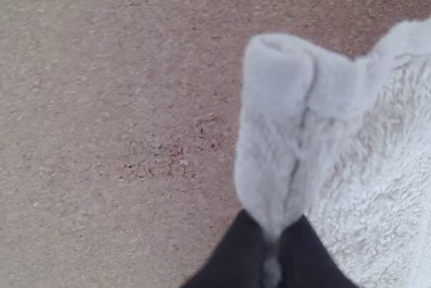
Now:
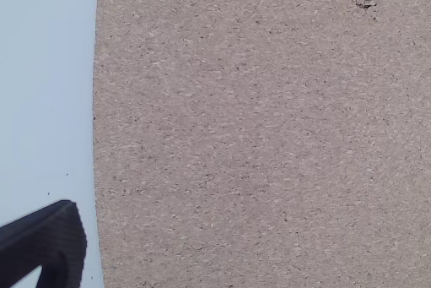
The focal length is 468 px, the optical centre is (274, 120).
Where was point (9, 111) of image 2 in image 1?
out of view
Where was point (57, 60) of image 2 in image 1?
out of view
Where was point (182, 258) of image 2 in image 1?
out of view
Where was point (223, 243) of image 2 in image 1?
out of view
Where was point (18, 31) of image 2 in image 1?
out of view
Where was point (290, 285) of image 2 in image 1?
out of view
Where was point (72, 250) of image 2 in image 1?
on the gripper
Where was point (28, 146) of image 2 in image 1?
out of view
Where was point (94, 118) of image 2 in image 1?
out of view
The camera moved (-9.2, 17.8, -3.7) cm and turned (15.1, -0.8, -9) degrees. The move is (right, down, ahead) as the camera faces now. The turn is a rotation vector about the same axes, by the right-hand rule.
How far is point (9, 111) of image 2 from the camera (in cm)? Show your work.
Match in image 1: out of view, so can't triangulate
Estimated depth ≈ 18.8 cm
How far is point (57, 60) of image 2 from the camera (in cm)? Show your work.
Match in image 1: out of view, so can't triangulate
Estimated depth ≈ 19.0 cm
